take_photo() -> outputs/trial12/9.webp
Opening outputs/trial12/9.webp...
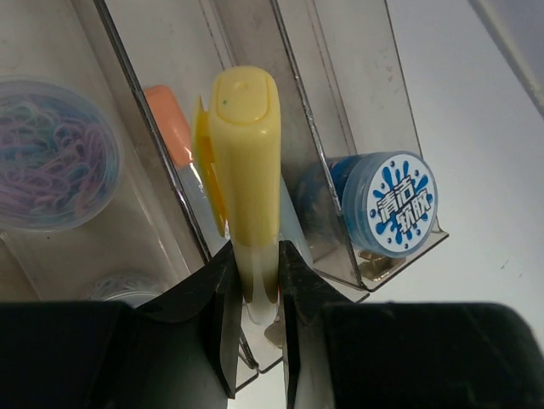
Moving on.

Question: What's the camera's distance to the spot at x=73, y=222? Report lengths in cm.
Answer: 13.6 centimetres.

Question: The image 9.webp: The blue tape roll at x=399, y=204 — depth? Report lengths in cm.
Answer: 19.1 centimetres.

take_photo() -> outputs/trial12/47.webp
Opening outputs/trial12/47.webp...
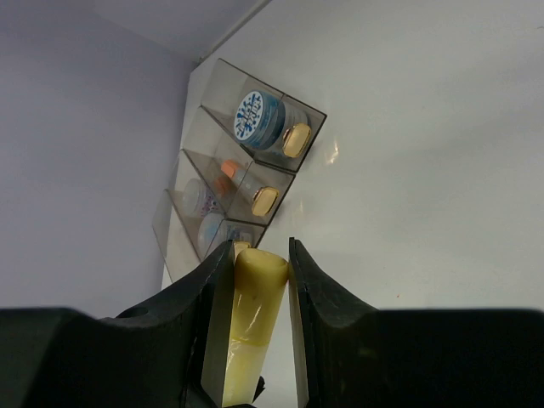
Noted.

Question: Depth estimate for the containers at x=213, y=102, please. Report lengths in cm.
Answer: 52.7 centimetres.

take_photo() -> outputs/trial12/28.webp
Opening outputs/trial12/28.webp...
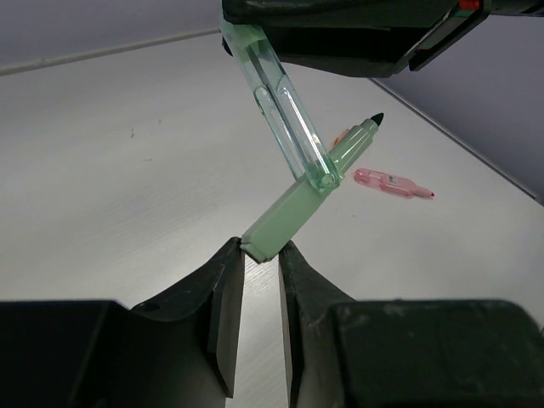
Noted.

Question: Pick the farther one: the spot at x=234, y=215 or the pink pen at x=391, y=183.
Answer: The pink pen at x=391, y=183.

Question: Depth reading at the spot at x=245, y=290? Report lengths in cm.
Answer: 34.1 centimetres.

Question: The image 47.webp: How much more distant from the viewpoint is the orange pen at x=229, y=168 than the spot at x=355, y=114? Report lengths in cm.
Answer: 15.8 centimetres.

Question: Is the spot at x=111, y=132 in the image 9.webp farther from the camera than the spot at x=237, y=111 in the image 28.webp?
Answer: No.

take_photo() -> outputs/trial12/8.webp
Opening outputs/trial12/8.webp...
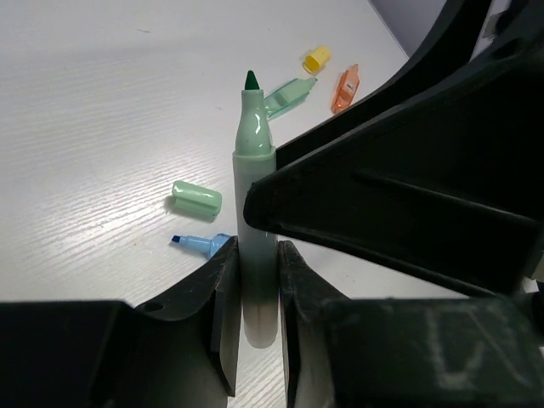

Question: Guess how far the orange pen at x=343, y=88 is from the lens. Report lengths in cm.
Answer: 44.5 centimetres.

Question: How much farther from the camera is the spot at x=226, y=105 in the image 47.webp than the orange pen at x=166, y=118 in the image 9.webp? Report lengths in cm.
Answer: 35.2 centimetres.

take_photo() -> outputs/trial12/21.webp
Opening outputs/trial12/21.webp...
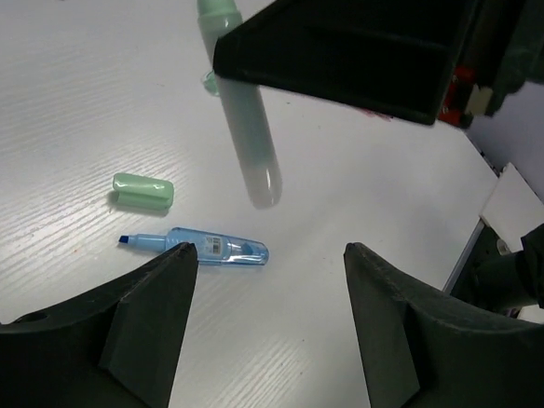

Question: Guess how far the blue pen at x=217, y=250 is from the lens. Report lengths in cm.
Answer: 28.4 centimetres.

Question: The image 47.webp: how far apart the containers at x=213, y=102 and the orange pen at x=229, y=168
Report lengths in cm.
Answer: 11.1 centimetres.

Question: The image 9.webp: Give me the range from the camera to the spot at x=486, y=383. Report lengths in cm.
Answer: 3.0 centimetres.

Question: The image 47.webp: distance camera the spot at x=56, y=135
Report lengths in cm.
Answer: 61.2 centimetres.

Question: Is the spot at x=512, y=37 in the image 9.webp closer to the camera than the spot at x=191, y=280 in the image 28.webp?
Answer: No.

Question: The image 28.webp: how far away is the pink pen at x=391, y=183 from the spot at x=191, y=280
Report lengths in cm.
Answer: 41.7 centimetres.

